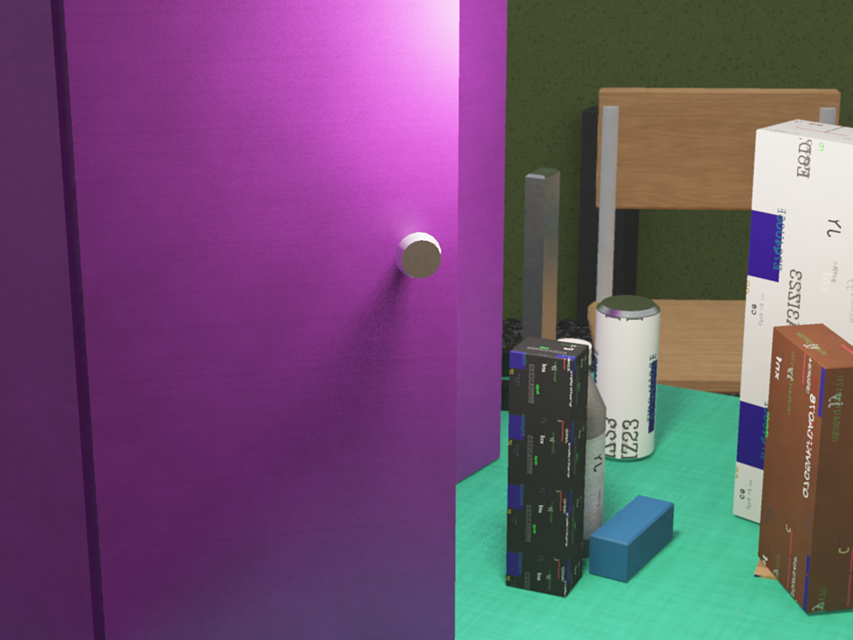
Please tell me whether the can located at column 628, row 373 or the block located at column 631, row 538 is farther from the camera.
can
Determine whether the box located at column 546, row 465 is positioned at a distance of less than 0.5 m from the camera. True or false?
False.
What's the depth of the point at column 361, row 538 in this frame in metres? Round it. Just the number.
1.07
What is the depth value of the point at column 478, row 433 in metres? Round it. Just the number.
1.39
